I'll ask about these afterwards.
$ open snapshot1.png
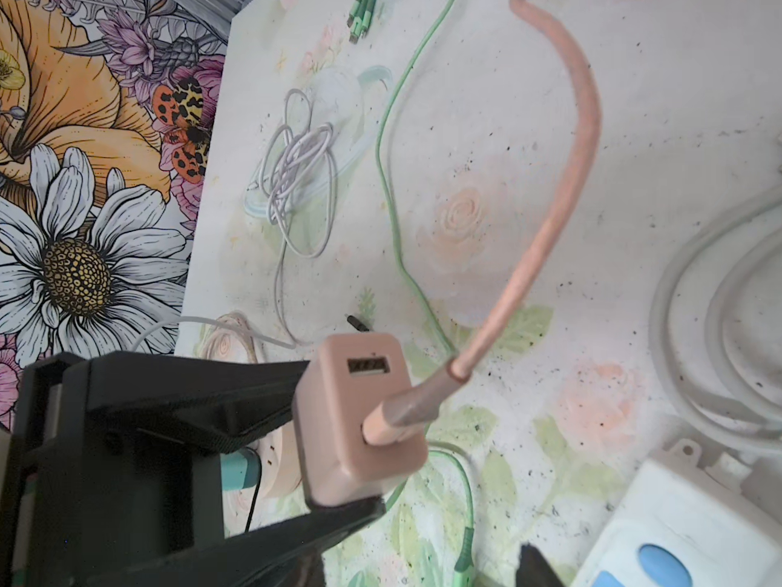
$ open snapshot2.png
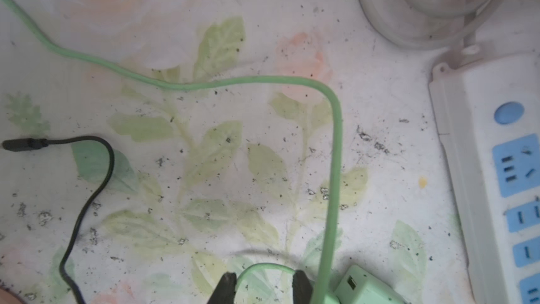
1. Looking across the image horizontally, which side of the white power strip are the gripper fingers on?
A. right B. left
B
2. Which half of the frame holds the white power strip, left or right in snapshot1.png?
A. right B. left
A
